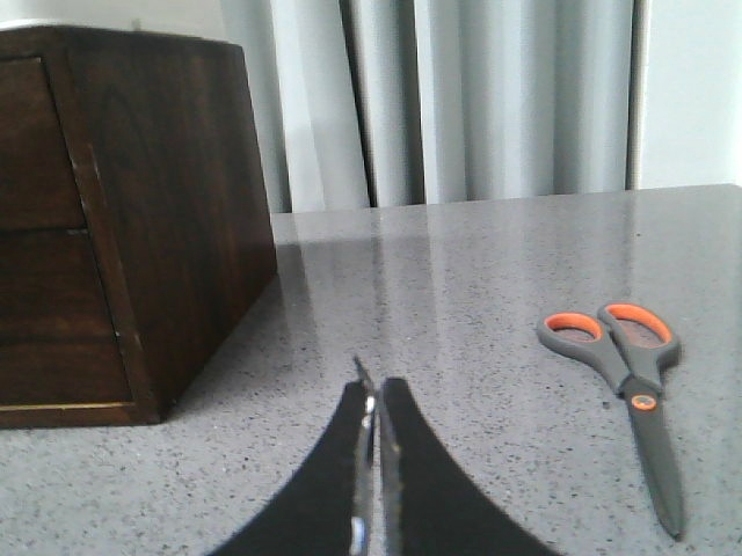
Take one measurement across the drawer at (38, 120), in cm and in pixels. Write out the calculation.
True span ≈ 8.0 cm
Endpoints: (36, 58), (42, 227)
Span in the image = √((42 − 36)² + (227 − 58)²) = 169 px
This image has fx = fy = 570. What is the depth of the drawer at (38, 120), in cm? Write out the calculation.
Depth = focal length × true span / span in the image = 570 × 8.0 / 169 = 27.0 cm
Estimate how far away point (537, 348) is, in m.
0.361
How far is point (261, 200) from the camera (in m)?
0.511
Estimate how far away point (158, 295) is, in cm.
32.2
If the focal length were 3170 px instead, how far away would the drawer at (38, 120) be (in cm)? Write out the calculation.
Depth = focal length × true span / span in the image = 3170 × 8.0 / 169 = 150.1 cm
